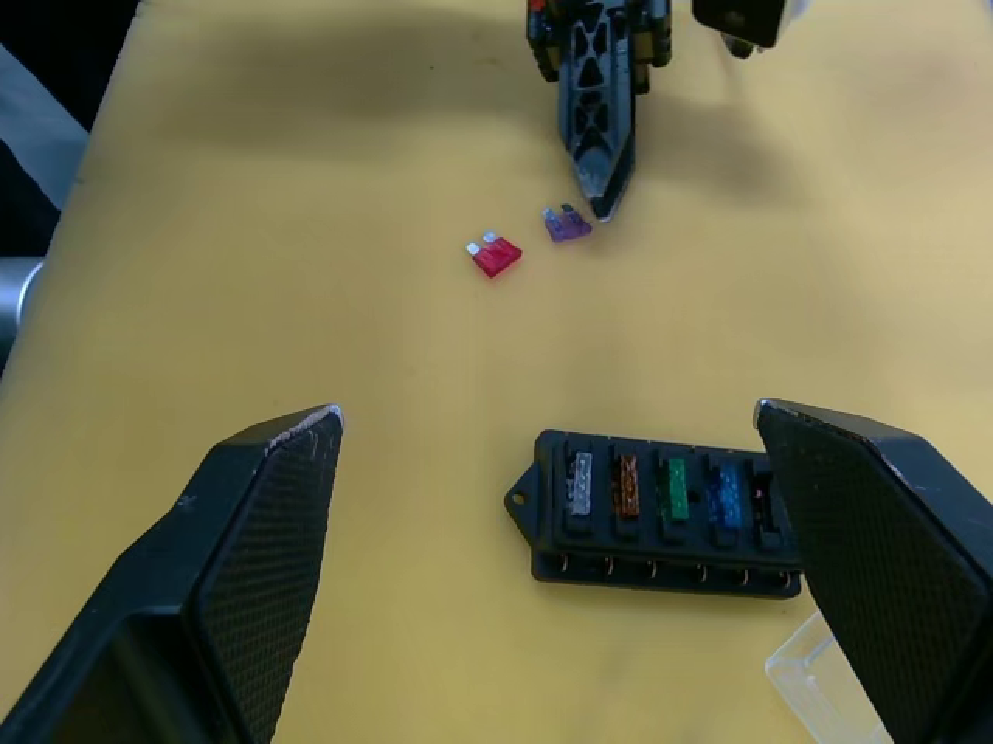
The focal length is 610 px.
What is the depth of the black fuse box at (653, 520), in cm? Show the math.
Real span ~ 4.8 cm
Endpoints: (648, 587), (660, 442)
Apparent span = sqrt((660 - 648)**2 + (587 - 442)**2) = 145 px
Depth = focal length * real span / apparent span = 610 * 4.8 / 145 = 20.2 cm
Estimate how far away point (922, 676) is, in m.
0.07
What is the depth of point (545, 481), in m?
0.20
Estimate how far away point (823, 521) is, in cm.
8.5
